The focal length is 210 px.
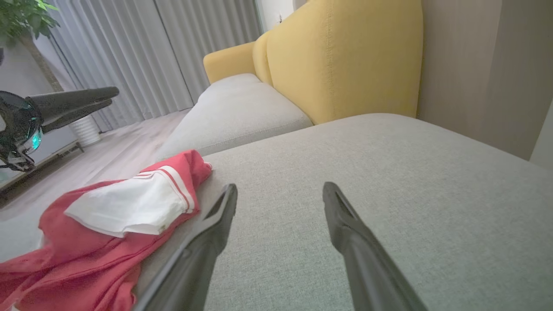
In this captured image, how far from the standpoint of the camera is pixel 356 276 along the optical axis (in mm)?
70

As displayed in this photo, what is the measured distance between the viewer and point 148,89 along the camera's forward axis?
11.303 feet

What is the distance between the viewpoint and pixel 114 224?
9.49 inches

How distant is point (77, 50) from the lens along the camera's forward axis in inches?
118.64

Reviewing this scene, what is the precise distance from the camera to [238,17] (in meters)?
3.221

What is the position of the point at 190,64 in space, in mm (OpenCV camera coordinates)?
(-1389, -1746, 3396)

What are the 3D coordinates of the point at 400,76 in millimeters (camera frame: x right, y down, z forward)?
(361, -281, 612)

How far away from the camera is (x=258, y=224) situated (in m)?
0.252

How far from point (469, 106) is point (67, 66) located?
4687mm

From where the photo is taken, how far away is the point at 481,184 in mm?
242

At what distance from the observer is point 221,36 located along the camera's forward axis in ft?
10.821

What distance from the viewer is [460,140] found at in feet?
1.105

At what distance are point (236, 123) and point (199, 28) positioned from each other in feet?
10.959

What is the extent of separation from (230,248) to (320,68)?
57.1cm

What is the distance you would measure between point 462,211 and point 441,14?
0.593 m

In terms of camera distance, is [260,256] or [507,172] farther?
[507,172]

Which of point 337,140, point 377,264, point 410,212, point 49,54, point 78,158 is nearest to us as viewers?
point 377,264

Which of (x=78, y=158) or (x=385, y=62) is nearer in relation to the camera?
(x=385, y=62)

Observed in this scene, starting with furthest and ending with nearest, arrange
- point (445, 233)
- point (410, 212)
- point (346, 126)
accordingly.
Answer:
point (346, 126) → point (410, 212) → point (445, 233)

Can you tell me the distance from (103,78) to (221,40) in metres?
1.947

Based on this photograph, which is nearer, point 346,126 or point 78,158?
point 346,126

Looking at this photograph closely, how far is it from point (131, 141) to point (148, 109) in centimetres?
138.9

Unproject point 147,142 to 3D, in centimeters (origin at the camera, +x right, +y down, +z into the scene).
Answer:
(-140.8, -32.2, 228.8)
